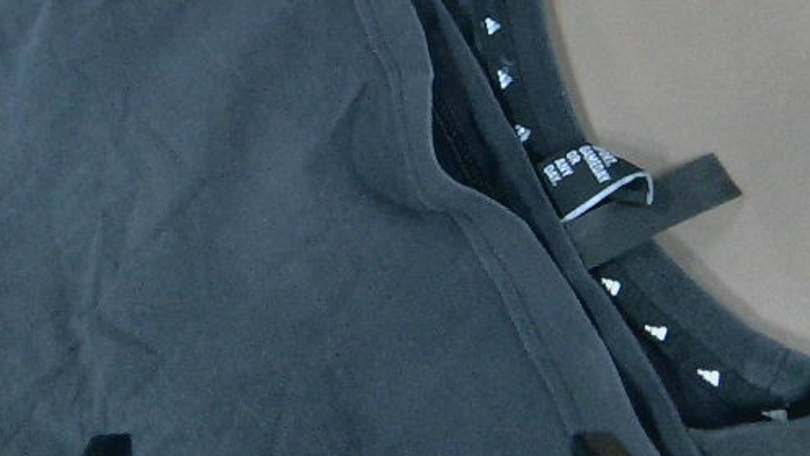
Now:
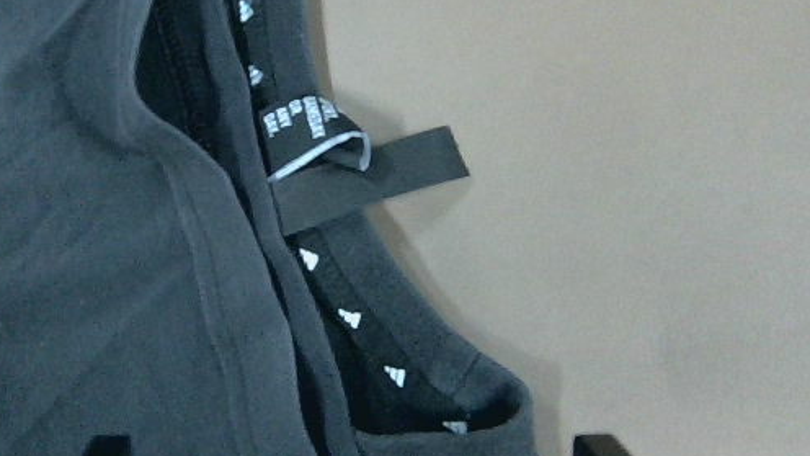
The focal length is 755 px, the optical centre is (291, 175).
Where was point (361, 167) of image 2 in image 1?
[648, 202]
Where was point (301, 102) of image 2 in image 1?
[578, 152]
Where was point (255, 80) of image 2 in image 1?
[524, 137]
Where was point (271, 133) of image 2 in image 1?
[554, 182]
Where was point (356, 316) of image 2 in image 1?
[663, 329]
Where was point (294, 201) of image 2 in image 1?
[589, 238]
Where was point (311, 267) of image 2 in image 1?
[614, 293]
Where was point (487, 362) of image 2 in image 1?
[797, 355]
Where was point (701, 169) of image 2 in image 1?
out of view
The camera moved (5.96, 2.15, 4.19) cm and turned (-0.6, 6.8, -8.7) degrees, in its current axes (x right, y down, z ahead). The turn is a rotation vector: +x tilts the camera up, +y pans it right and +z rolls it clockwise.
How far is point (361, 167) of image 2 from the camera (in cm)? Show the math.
In image 1: (648, 202)
Lens distortion: small
Corrected for the turn = (648, 202) rotated by (0.6, -6.8, 8.7) degrees = (537, 238)
Shift in x = 537 - 361 = 176 px
Pixels from centre = 537 - 291 = 246 px
Depth = (focal length * move right - pixels from centre * move ahead) / shift = (755 * 5.96 - 246 * 4.19) / 176 = (4499.8 - 1030.74) / 176 = 3469.06 / 176 = 19.7 cm
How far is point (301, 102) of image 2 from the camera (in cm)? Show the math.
In image 1: (578, 152)
Lens distortion: small
Corrected for the turn = (578, 152) rotated by (0.6, -6.8, 8.7) degrees = (481, 181)
Shift in x = 481 - 301 = 180 px
Pixels from centre = 481 - 291 = 190 px
Depth = (focal length * move right - pixels from centre * move ahead) / shift = (755 * 5.96 - 190 * 4.19) / 180 = (4499.8 - 796.1) / 180 = 3703.7 / 180 = 20.6 cm
